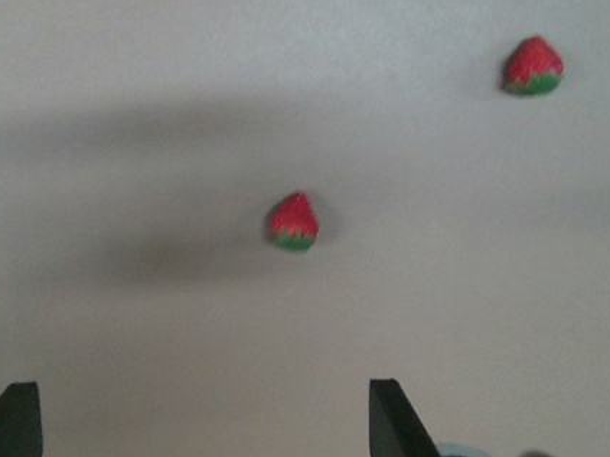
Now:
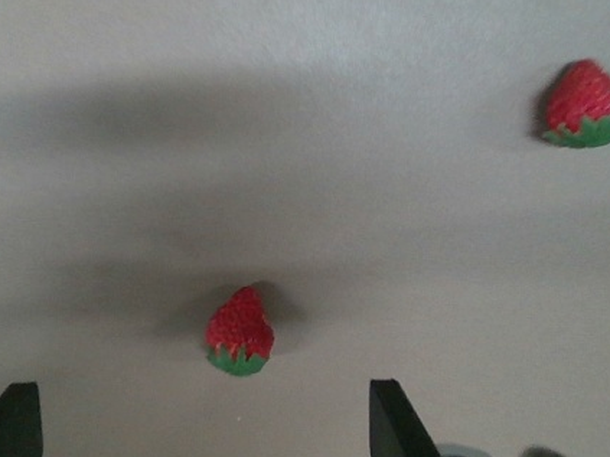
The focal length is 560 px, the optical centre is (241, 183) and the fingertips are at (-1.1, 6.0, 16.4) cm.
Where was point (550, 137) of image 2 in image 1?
[511, 89]
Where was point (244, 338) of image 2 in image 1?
[300, 220]
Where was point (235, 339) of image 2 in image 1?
[294, 220]
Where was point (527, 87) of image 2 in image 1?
[496, 55]
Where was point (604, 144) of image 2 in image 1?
[548, 93]
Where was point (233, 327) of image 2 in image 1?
[291, 213]
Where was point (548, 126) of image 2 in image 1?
[510, 80]
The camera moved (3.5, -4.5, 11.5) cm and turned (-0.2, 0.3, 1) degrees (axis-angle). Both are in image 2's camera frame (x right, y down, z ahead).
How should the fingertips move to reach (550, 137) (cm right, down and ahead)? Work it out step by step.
Same point in image 1: (511, 89)
Lens distortion: small
Without the rotation = (511, 89) rotated by (0.2, -0.3, -1) degrees = (506, 83)
Disparity in y = 83 - 137 = -54 px
Pixels from centre = 83 - 183 = -100 px
Depth = (focal length × move down - pixels from centre × move ahead) / disparity = (560 × (-4.5) - (-100) × 11.5) / (-54) = (-2520 - (-1150)) / (-54) = -1370 / (-54) = 25.4 cm
Right of the camera = (x - centre x) × depth / focal length = (550 - 241) × 25.4 / 560 = 14.0 cm
Down from the camera = (y - centre y) × depth / focal length = (137 - 183) × 25.4 / 560 = -2.1 cm
From the fingertips = (right, down, depth) - fingertips = (14.0, -2.1, 25.4) - (-1.1, 6.0, 16.4) = (15.1, -8.1, 9.0) cm
Between the fingers? no
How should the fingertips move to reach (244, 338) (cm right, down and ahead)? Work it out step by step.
Same point in image 1: (300, 220)
Lens distortion: small
Without the rotation = (300, 220) rotated by (0.2, -0.3, -1) degrees = (298, 217)
Disparity in y = 217 - 338 = -121 px
Pixels from centre = 217 - 183 = 34 px
Depth = (focal length × move down - pixels from centre × move ahead) / disparity = (560 × (-4.5) - 34 × 11.5) / (-121) = (-2520 - 391) / (-121) = -2911 / (-121) = 24.1 cm
Right of the camera = (x - centre x) × depth / focal length = (244 - 241) × 24.1 / 560 = 0.1 cm
Down from the camera = (y - centre y) × depth / focal length = (338 - 183) × 24.1 / 560 = 6.7 cm
From the fingertips = (right, down, depth) - fingertips = (0.1, 6.7, 24.1) - (-1.1, 6.0, 16.4) = (1.2, 0.7, 7.7) cm
Between the fingers? no
